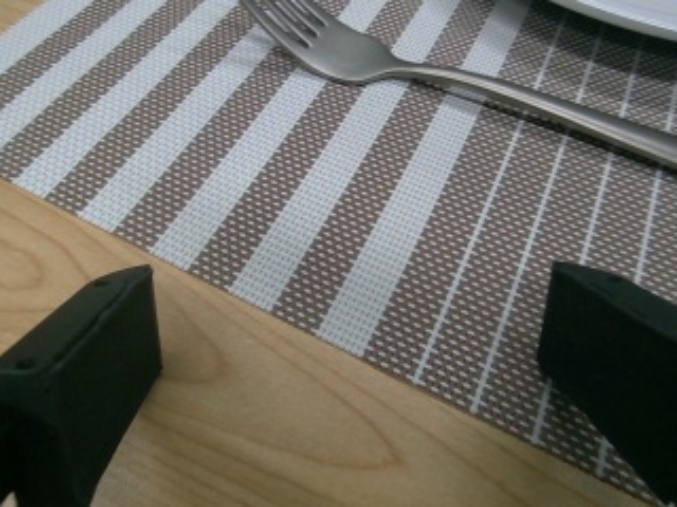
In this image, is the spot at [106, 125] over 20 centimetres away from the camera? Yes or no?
no
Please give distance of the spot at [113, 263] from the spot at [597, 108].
14.4 centimetres
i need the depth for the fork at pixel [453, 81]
13.8 centimetres
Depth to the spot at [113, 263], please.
10.8 centimetres
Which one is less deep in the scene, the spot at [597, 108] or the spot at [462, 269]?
the spot at [462, 269]
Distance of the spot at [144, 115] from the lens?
13.1 centimetres
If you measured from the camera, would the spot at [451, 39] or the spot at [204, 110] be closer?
the spot at [204, 110]
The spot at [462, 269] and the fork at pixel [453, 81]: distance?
6.0 centimetres
